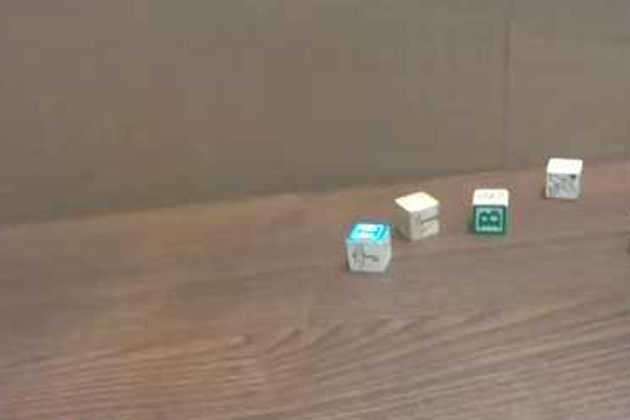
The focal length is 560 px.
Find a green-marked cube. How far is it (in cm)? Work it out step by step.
Location: (489, 198)
Edges: (490, 189), (490, 233)
Size in the image = 233 - 189 = 44 px
True size ≈ 4.0 cm
Distance = focal length * true size / size in the image = 560 * 4.0 / 44 = 50.9 cm
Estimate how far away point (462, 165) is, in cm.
63.1
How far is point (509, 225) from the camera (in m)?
0.509
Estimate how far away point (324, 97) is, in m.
0.595
